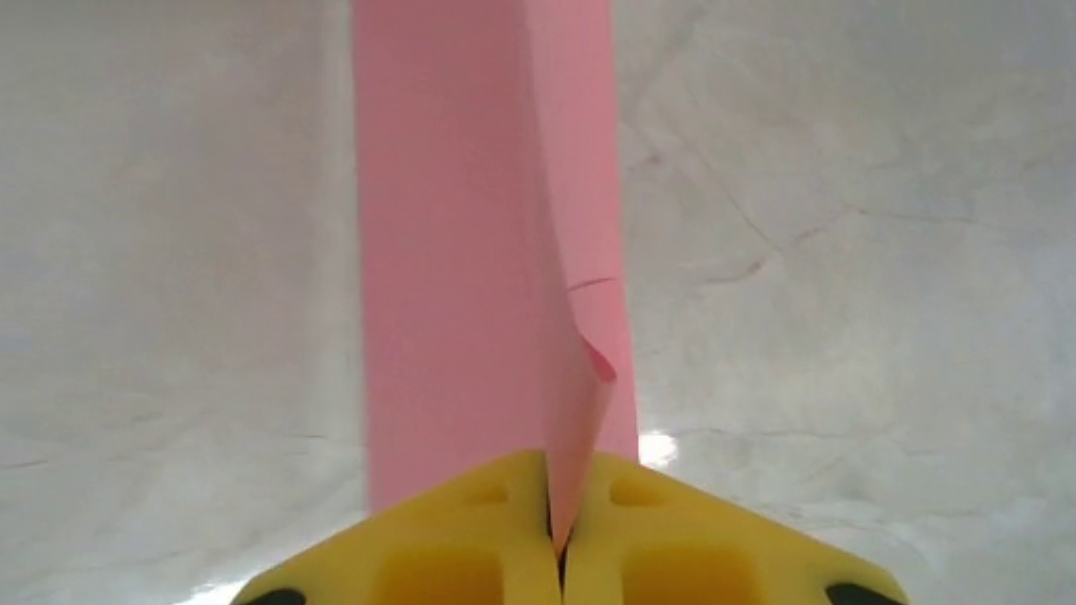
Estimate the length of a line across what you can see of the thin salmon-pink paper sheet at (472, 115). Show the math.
Actual size: about 7.9 cm
Edges: (357, 120), (614, 110)
Size in the image = sqrt((614 - 357)^2 + (120 - 110)^2) = 257 px
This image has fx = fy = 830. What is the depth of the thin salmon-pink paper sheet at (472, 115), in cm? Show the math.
Distance = focal length * actual size / size in the image = 830 * 7.9 / 257 = 25.5 cm
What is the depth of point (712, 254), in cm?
27.6
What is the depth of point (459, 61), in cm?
23.8
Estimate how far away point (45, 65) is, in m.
0.20
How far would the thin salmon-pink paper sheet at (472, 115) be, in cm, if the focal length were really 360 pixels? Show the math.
Distance = focal length * actual size / size in the image = 360 * 7.9 / 257 = 11.1 cm
